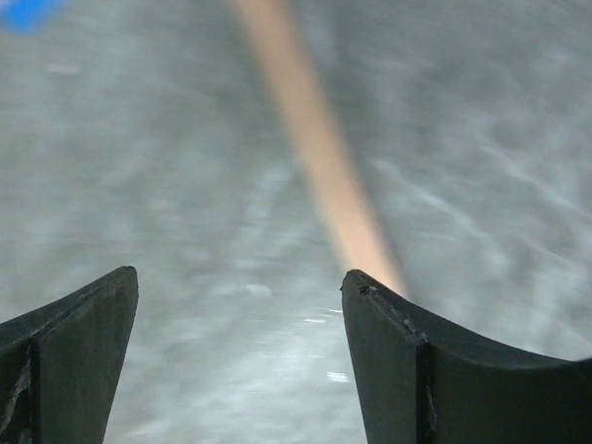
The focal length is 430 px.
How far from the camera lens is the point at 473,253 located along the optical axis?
22.0 cm

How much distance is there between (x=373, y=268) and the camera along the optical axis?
0.225m

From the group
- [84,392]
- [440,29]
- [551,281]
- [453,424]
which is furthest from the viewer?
[551,281]

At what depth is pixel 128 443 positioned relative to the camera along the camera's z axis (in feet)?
0.860

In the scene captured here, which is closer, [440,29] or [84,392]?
[84,392]

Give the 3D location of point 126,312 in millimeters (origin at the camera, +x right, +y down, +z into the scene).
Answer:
(-55, 29, 133)

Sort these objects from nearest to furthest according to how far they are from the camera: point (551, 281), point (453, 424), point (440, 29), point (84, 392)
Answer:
point (453, 424) → point (84, 392) → point (440, 29) → point (551, 281)

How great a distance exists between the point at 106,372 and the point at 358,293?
75mm

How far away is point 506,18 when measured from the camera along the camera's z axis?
19.5cm

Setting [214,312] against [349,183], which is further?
[214,312]

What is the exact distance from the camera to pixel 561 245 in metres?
0.217

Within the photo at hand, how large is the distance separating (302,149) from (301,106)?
20 millimetres

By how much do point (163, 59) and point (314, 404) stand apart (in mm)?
204

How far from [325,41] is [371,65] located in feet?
0.079

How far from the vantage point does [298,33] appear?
20.1cm

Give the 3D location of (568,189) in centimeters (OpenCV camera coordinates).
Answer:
(12.7, -1.5, 21.1)

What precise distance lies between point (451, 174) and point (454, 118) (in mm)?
26

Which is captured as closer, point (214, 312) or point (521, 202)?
point (521, 202)

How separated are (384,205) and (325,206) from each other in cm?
2.9

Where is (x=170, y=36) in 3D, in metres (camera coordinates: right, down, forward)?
(-0.061, -0.090, 0.203)

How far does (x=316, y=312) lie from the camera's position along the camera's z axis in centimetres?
23.3

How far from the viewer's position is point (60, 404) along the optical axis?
0.285ft

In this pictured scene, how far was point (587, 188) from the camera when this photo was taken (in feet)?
0.691
